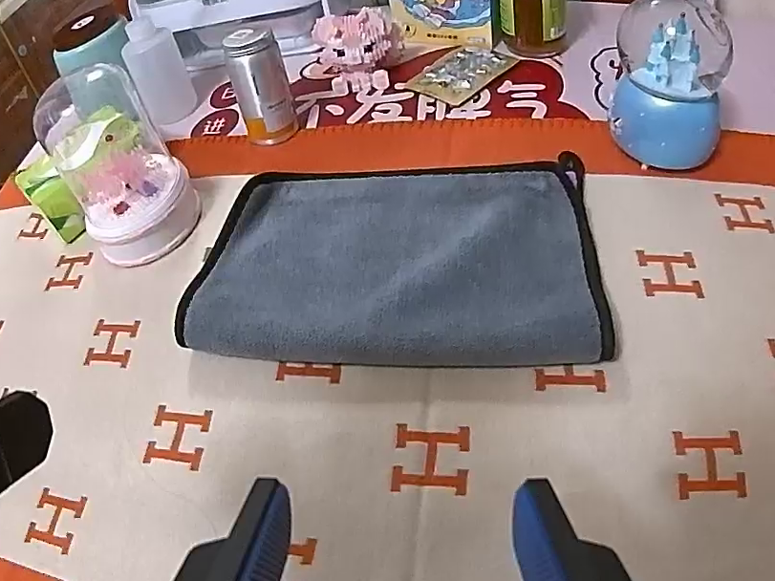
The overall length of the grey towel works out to 299 mm.
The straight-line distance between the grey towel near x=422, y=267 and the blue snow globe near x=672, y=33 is 279 mm.
